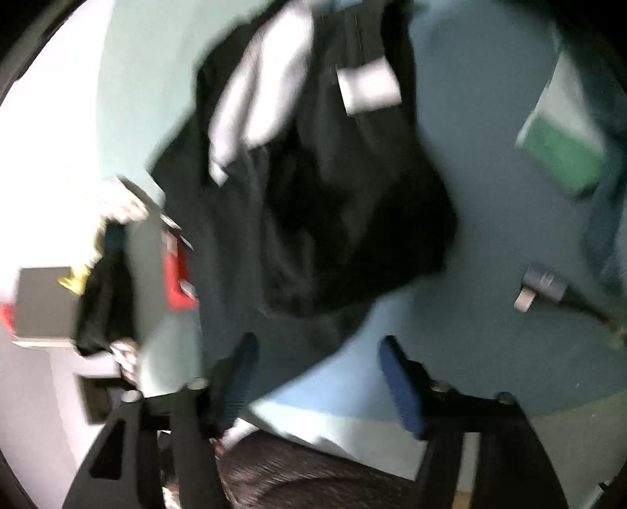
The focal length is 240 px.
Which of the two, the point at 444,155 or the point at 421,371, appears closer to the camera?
the point at 421,371

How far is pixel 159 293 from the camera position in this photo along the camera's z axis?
569 millimetres

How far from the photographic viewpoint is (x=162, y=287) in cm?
57.8

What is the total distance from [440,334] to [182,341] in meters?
0.62

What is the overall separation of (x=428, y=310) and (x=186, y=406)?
18.4 centimetres

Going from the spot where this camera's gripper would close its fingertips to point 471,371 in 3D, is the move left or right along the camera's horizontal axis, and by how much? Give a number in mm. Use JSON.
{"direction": "right", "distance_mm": 125}

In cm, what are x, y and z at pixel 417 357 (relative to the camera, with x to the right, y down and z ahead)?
(9.2, 7.9, 19.0)

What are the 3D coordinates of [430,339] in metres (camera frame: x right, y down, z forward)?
(0.098, 0.060, 0.181)

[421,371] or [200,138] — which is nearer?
[421,371]

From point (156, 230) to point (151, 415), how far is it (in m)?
0.71

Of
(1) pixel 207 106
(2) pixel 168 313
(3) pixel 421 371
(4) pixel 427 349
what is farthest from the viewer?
(2) pixel 168 313

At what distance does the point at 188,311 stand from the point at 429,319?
1.995ft

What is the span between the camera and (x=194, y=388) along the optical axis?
79mm

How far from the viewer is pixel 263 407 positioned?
0.36m

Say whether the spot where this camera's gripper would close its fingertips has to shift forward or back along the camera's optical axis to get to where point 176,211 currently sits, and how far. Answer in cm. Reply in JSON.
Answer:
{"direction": "forward", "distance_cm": 23.6}

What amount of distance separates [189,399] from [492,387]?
0.660ft

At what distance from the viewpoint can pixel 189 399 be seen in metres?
0.07

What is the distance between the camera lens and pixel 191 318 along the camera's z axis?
592 mm

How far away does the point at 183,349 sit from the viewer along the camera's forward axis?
559 mm

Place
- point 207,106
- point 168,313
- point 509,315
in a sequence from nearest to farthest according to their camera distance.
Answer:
point 509,315, point 207,106, point 168,313

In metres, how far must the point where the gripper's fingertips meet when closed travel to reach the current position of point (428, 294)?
0.11

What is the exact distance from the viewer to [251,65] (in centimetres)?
20.7

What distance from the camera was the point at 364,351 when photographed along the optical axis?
231 millimetres

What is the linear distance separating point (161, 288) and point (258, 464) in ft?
1.73

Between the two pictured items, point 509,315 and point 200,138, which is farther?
point 200,138

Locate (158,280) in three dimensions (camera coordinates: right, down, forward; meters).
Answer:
(-0.436, 0.033, 0.578)

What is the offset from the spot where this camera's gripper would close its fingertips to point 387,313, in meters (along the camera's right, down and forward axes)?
(0.067, 0.004, 0.084)
